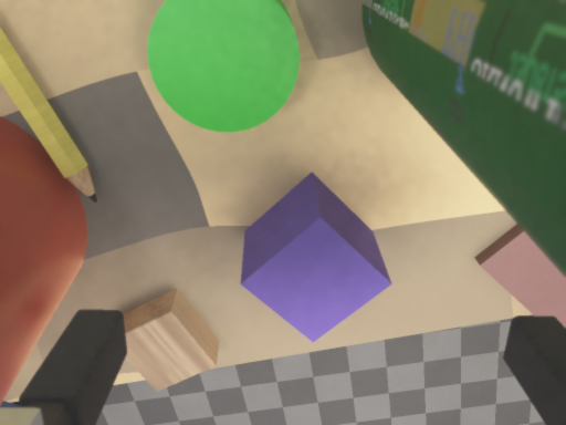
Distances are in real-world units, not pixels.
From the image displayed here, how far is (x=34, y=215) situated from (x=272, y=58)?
0.250ft

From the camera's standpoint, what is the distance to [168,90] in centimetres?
12.7

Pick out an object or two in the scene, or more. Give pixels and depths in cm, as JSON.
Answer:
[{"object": "block", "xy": [168, 341], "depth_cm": 17.5}, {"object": "cylinder", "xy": [223, 61], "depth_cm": 12.4}, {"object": "cube", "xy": [312, 259], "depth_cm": 14.1}]

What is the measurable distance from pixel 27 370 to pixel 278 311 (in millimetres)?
114

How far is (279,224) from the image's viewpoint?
0.502 feet

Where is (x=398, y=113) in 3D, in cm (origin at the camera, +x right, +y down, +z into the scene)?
(3.5, -3.0, 15.4)

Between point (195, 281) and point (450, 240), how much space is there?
90 millimetres

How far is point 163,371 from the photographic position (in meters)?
0.182

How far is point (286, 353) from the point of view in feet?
0.648

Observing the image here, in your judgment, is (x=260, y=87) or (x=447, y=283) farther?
(x=447, y=283)

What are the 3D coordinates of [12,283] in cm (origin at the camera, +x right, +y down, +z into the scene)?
(-6.4, 1.7, 12.1)

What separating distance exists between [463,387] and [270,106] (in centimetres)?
15.1

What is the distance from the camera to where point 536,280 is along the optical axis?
0.583 feet

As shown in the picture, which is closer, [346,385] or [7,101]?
[7,101]

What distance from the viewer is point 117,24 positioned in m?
0.140

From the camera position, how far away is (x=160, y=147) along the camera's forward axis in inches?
6.19

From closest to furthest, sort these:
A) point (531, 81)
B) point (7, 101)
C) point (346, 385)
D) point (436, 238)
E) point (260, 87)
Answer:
point (531, 81), point (260, 87), point (7, 101), point (436, 238), point (346, 385)

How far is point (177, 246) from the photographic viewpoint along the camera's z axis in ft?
0.570
